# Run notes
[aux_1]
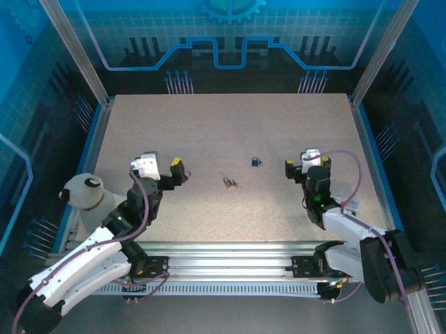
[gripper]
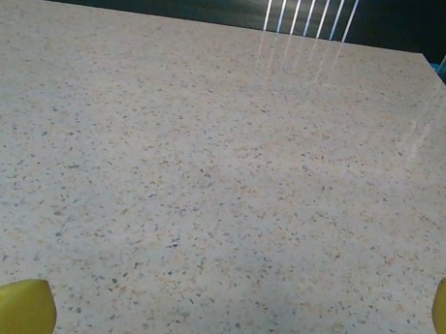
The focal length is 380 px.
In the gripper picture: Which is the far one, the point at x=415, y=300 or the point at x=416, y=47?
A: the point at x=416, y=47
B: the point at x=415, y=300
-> A
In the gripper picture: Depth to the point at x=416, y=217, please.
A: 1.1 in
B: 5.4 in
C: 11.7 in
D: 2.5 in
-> C
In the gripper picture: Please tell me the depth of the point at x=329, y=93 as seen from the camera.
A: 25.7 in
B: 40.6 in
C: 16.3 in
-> C
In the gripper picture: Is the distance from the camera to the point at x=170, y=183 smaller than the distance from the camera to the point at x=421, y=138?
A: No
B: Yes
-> B
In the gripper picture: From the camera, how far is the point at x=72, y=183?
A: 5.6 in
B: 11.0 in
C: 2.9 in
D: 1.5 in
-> B
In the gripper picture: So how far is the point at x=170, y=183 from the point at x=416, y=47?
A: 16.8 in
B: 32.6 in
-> A
